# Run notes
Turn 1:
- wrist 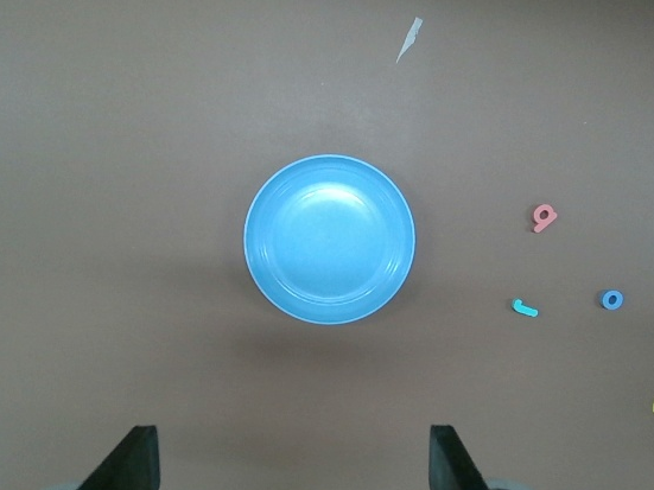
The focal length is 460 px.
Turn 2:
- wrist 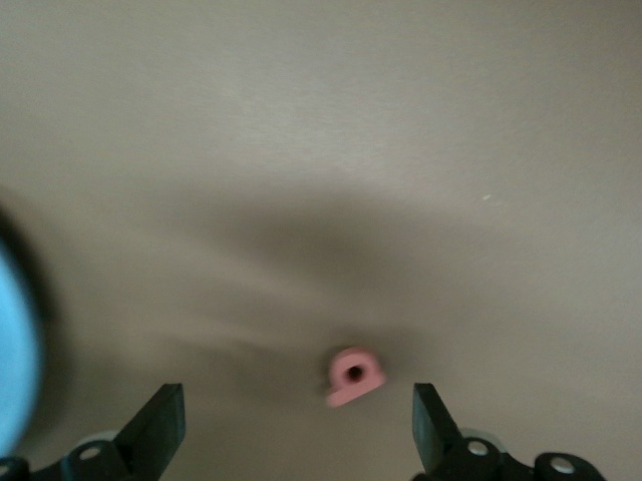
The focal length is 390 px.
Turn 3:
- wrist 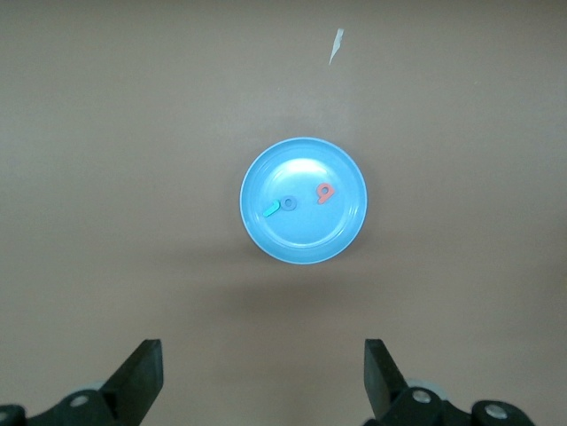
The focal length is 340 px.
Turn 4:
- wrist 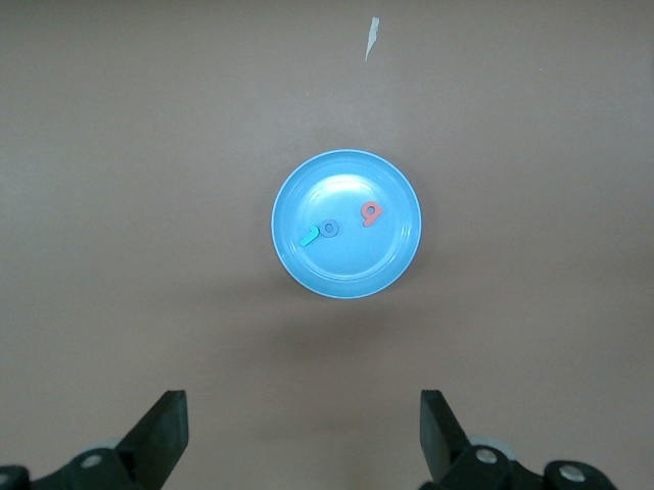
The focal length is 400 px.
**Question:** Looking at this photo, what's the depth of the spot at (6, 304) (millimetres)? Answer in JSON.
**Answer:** {"estimate_mm": 554}

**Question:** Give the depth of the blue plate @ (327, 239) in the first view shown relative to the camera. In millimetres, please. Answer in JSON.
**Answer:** {"estimate_mm": 548}

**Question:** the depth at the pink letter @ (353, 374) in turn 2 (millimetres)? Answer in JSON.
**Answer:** {"estimate_mm": 217}

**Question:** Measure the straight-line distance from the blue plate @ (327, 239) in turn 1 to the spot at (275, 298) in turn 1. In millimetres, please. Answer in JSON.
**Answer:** {"estimate_mm": 94}

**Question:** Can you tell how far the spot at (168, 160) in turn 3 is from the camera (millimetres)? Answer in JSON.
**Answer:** {"estimate_mm": 548}

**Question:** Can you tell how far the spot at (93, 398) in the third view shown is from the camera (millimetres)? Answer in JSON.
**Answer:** {"estimate_mm": 105}

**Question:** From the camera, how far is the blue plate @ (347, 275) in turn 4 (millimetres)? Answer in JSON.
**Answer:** {"estimate_mm": 544}

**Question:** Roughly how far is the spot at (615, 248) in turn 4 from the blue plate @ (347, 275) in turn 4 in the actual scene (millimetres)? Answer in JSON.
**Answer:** {"estimate_mm": 381}

